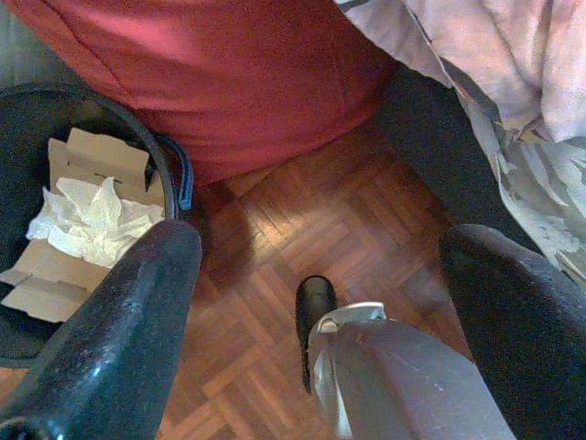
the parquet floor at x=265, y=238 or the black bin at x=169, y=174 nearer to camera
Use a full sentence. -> Of the parquet floor at x=265, y=238 and the black bin at x=169, y=174, the camera is closer to the black bin.
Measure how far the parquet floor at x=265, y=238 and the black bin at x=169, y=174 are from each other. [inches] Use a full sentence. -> The direct distance between the parquet floor at x=265, y=238 and the black bin at x=169, y=174 works out to 10 inches.
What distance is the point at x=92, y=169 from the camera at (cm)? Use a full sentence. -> In this image, the depth of the point at x=92, y=169 is roughly 49 centimetres.
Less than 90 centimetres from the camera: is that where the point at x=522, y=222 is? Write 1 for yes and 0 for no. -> 1
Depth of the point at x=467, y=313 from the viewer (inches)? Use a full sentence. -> The range from the camera to the point at x=467, y=313 is 4 inches.
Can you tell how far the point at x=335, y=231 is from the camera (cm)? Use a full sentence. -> From where the picture was taken, the point at x=335, y=231 is about 65 centimetres away.
